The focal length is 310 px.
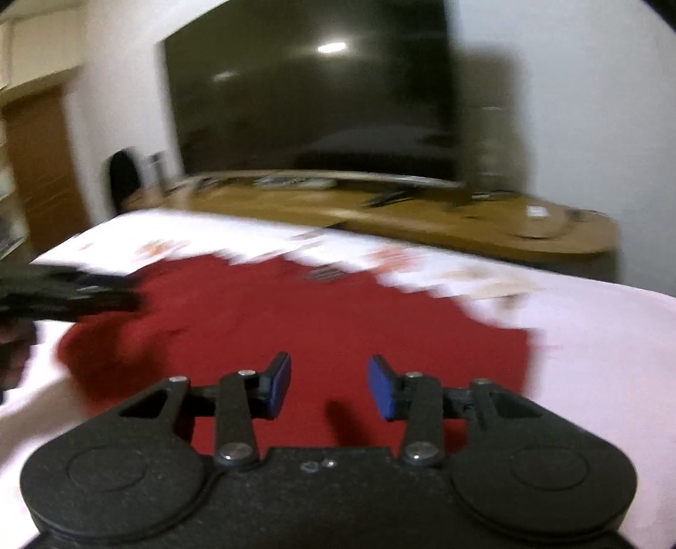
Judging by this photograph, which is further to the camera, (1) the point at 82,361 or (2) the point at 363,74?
(2) the point at 363,74

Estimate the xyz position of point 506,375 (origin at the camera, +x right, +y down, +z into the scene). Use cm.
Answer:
(13.0, 6.4, 19.6)

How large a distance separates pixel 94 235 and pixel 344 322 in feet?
2.37

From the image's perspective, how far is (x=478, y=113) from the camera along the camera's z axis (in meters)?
0.69

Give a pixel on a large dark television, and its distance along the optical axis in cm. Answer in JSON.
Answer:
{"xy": [312, 101], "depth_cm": 79.4}

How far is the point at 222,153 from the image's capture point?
3.444ft

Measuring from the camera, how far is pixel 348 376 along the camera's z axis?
0.705 ft

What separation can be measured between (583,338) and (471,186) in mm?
715

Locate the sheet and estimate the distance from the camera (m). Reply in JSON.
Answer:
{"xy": [592, 359], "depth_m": 0.201}

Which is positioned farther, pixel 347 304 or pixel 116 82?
pixel 116 82

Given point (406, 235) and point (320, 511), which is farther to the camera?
point (406, 235)

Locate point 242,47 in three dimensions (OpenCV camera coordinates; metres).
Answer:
(-0.275, -0.783, 0.775)

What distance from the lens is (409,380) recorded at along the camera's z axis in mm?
99

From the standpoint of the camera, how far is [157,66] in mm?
1326

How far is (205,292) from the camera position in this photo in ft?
1.05

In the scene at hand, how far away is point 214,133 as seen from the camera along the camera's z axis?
1.01 meters

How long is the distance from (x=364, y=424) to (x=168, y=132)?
197.4 centimetres

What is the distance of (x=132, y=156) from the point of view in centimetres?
179.3

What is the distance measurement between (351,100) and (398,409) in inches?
33.46
